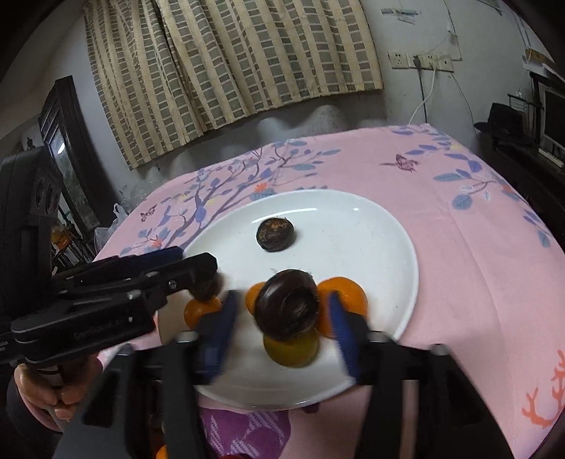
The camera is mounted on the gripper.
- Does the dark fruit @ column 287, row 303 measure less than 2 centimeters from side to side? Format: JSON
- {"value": false}
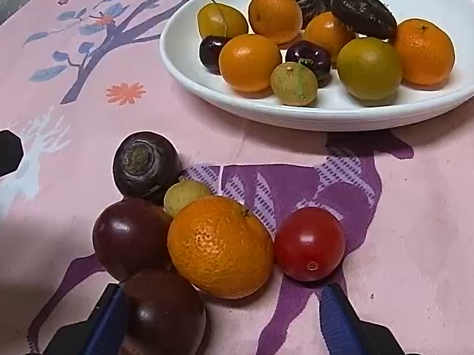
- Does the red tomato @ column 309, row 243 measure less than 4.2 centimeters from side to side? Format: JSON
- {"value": true}
